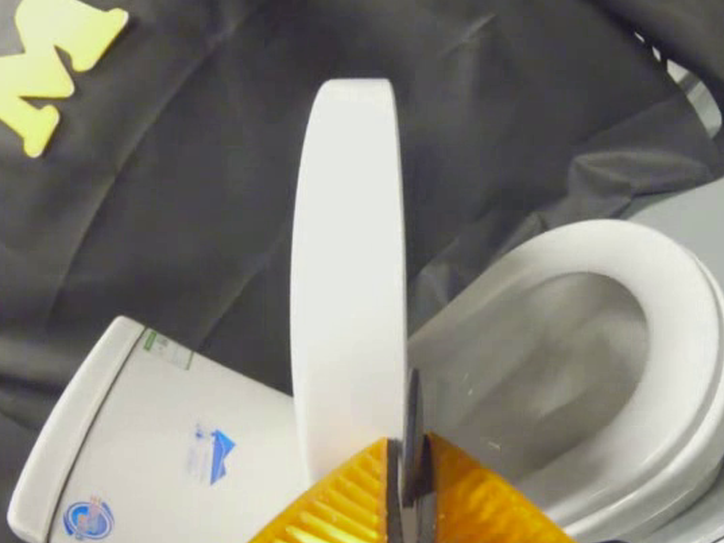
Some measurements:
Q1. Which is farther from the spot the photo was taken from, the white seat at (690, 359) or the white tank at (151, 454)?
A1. the white tank

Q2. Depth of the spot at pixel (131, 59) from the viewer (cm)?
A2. 71.7 cm

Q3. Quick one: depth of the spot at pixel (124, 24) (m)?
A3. 0.666 m

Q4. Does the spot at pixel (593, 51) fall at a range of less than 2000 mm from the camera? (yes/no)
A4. yes

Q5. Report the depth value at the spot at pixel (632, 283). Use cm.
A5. 31.9 cm

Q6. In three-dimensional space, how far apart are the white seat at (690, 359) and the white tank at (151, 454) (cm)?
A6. 49.5 cm

